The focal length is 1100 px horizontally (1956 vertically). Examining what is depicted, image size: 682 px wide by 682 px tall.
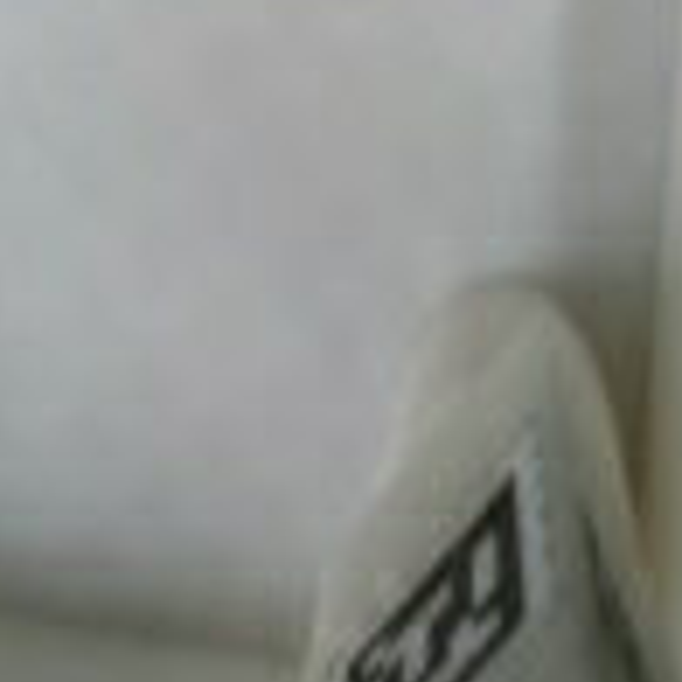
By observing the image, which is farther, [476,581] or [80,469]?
[80,469]

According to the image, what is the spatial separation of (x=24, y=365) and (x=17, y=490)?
0.40 inches

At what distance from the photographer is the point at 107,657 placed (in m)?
0.15

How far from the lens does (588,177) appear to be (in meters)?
0.14

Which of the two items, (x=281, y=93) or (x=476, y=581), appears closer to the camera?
(x=476, y=581)

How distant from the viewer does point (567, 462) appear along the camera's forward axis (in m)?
0.10

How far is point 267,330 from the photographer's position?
151 millimetres

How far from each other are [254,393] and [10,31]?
0.04 meters

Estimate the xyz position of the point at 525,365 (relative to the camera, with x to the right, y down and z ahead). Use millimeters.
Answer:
(20, 1, 118)

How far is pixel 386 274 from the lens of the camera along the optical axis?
149 millimetres

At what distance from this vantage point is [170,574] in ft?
0.52

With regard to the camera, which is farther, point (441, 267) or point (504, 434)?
point (441, 267)

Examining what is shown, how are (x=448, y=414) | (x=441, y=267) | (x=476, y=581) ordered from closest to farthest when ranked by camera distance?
(x=476, y=581) → (x=448, y=414) → (x=441, y=267)

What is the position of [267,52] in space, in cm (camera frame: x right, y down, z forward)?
(-0.9, -2.1, 14.6)

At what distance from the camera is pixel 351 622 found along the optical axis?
0.365ft

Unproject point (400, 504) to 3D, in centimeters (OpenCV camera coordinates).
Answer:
(0.7, 1.0, 12.3)

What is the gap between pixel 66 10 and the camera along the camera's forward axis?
14.9 centimetres

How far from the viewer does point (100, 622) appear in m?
0.16

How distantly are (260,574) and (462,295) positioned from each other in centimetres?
3.6

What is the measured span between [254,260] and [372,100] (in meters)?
0.02

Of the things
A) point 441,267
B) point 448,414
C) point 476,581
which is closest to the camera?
point 476,581
